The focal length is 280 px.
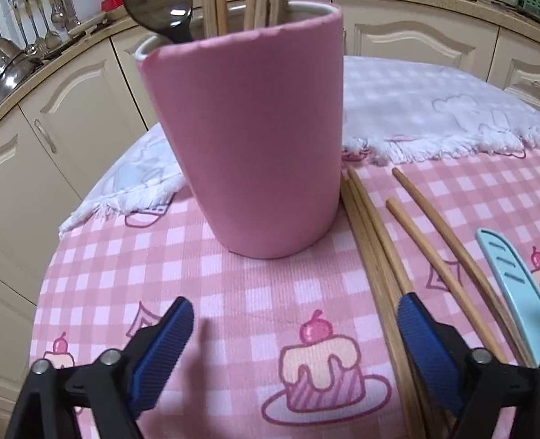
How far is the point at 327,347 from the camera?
113 mm

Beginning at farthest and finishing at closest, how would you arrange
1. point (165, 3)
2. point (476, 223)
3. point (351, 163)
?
point (351, 163) → point (476, 223) → point (165, 3)

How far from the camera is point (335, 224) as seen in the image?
154 mm

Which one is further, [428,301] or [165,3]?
[428,301]

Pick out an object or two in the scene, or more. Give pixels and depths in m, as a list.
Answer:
- light blue knife (527,309): 0.094 m
- pink cup (246,132): 0.086 m
- pink checked tablecloth (246,305): 0.132 m
- dark spork (158,6): 0.090 m

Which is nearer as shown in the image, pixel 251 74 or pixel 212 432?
pixel 251 74

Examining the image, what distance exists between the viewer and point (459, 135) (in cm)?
18.3

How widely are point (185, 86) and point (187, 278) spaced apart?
0.104m

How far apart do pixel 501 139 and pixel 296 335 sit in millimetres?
227

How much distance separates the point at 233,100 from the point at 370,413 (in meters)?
0.129

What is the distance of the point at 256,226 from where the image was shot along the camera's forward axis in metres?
0.126

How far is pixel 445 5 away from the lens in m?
0.380

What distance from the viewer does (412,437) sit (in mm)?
79

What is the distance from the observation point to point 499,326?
0.098 metres

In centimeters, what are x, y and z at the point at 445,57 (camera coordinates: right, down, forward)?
(41.0, -39.6, 49.0)

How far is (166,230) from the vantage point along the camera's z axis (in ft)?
0.558

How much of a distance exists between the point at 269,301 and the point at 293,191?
5.5 centimetres

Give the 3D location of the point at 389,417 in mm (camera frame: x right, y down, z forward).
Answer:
(48, 84, 88)
